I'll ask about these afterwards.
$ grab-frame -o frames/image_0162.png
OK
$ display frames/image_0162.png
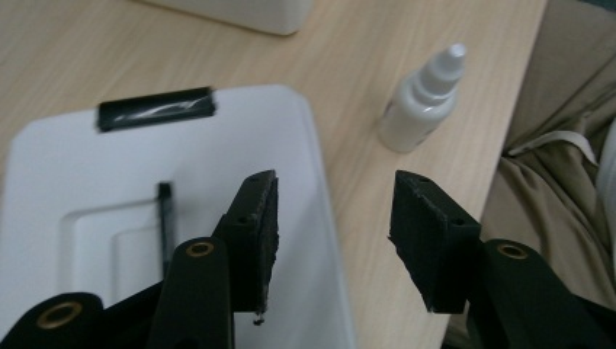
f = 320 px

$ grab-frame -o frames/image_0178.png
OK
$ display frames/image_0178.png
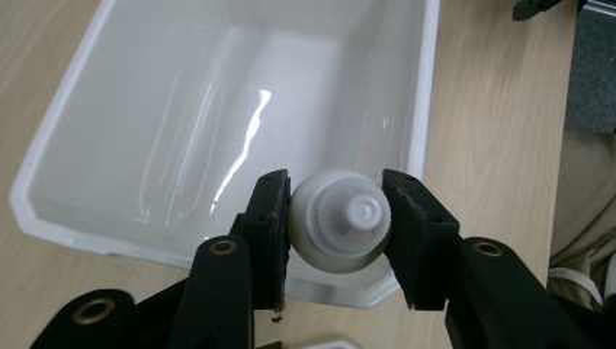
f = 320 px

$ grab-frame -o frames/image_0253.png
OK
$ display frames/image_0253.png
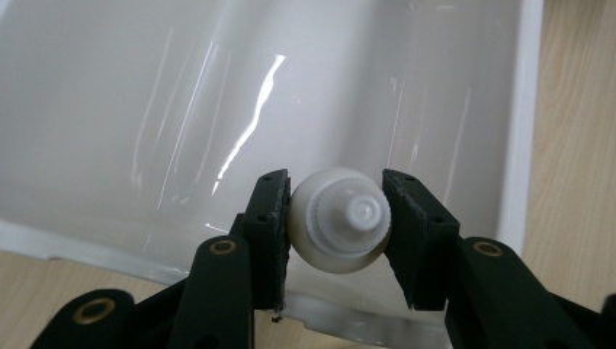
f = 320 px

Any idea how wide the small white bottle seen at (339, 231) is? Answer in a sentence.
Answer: I'd put it at 2.7 cm.
